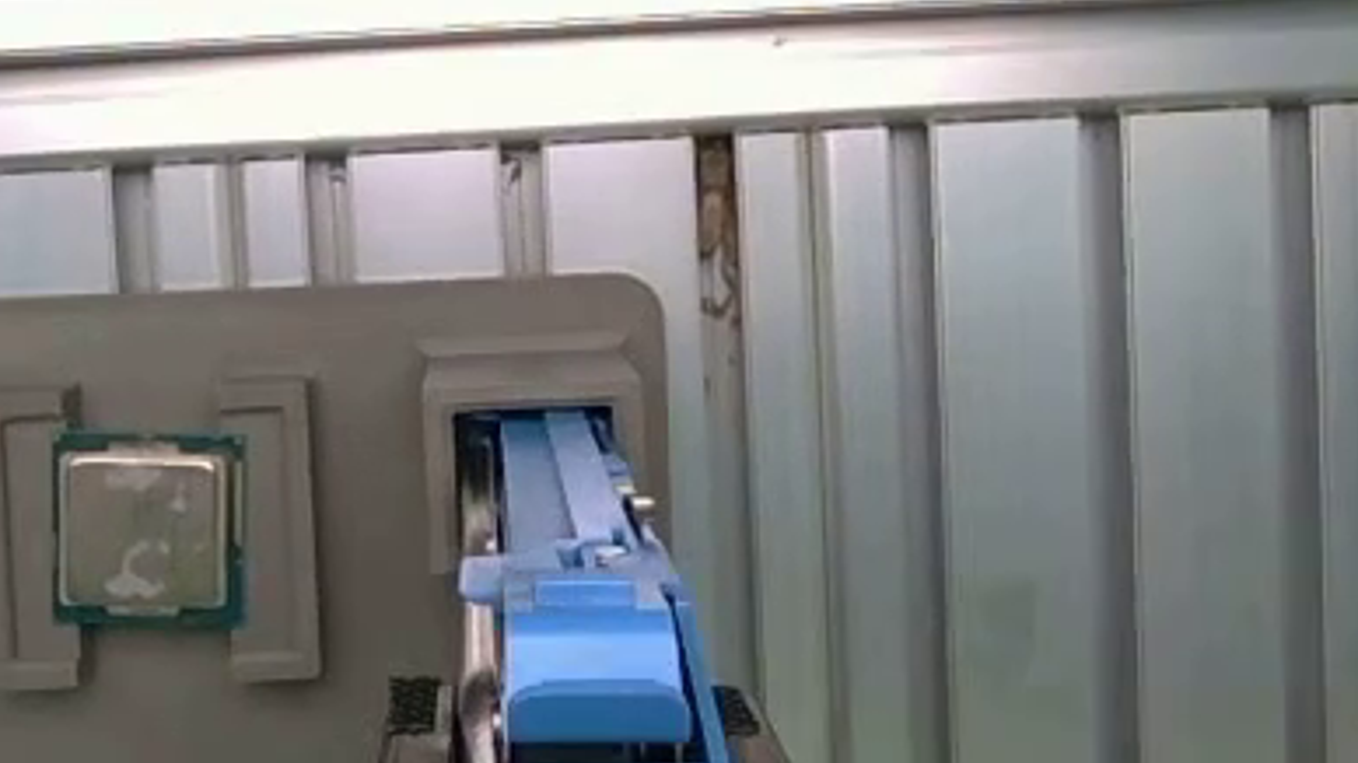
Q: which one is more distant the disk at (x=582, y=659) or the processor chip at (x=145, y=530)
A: The processor chip
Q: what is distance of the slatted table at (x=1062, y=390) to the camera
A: Around 28.9 centimetres
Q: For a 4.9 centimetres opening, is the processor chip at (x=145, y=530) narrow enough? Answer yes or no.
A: Yes
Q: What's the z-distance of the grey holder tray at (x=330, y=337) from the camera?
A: Around 27.8 centimetres
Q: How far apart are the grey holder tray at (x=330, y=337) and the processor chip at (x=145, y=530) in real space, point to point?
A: Around 5.1 centimetres
